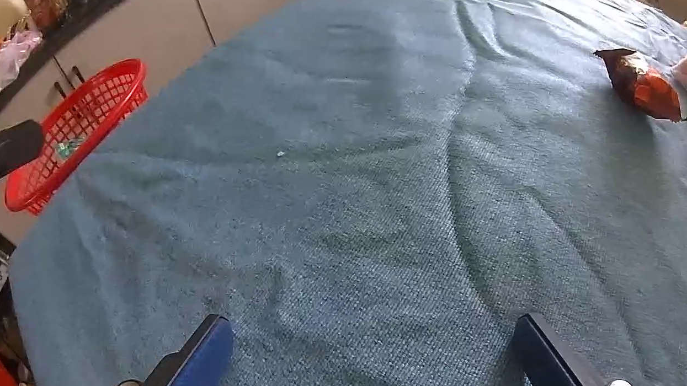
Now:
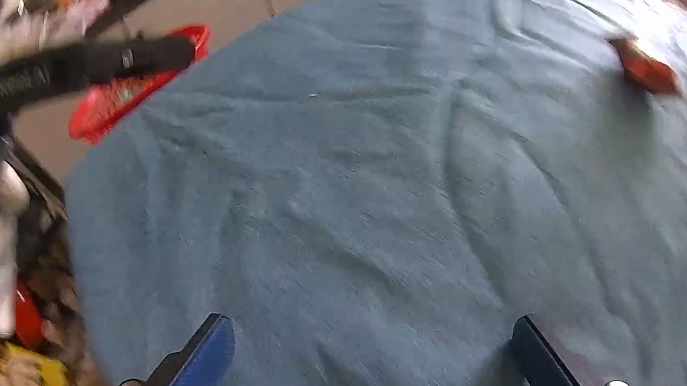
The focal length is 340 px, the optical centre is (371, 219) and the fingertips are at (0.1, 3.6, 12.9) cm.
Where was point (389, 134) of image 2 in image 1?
[383, 205]
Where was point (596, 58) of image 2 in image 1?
[588, 76]
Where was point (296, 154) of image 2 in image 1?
[271, 238]
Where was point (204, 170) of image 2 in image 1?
[161, 261]
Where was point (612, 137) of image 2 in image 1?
[621, 169]
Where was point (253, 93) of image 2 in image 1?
[205, 153]
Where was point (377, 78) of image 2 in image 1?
[352, 124]
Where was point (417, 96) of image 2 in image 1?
[407, 148]
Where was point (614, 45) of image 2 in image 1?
[602, 57]
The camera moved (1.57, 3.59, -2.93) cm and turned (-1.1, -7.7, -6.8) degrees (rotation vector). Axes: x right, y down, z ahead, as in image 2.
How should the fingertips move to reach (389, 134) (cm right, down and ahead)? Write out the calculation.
Match in image 1: (383, 205)
Lens distortion: small
Without the rotation = (383, 205) rotated by (1.1, 7.7, 6.8) degrees = (431, 202)
Parallax in y = 202 - 134 = 68 px
Pixels from centre = 202 - 219 = -17 px
Depth = (focal length * move down - pixels from centre * move ahead) / parallax = (340 * 3.59 - (-17) * (-2.93)) / 68 = (1220.6 - 49.81) / 68 = 1170.79 / 68 = 17.2 cm
Right of the camera = (x - centre x) * depth / focal length = (389 - 371) * 17.2 / 340 = 0.9 cm
Down from the camera = (y - centre y) * depth / focal length = (134 - 219) * 17.2 / 340 = -4.3 cm
From the fingertips = (right, down, depth) - fingertips = (0.9, -4.3, 17.2) - (0.1, 3.6, 12.9) = (0.8, -7.9, 4.3) cm
Is that point where the fingertips would close? no
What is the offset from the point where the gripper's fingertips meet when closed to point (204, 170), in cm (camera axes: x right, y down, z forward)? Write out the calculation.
Match in image 1: (161, 261)
Lens distortion: too large to triangulate
Depth ≈ 17.3 cm
Right of the camera ≈ -9.4 cm
Down from the camera ≈ -2.8 cm
From the fingertips = (right, down, depth) - fingertips = (-9.4, -2.8, 17.3) - (0.1, 3.6, 12.9) = (-9.5, -6.4, 4.4) cm
Is that point where the fingertips would close? no
